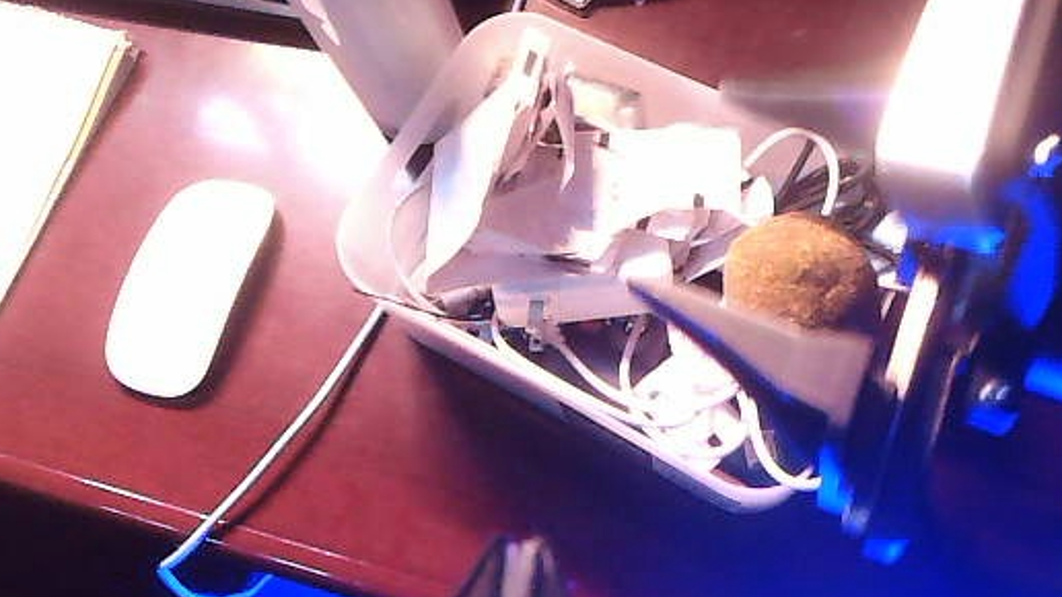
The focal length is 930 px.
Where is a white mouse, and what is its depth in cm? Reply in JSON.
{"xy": [202, 243], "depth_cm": 48.8}
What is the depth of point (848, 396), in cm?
25.0
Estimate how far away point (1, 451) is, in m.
0.46
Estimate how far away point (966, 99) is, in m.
0.20
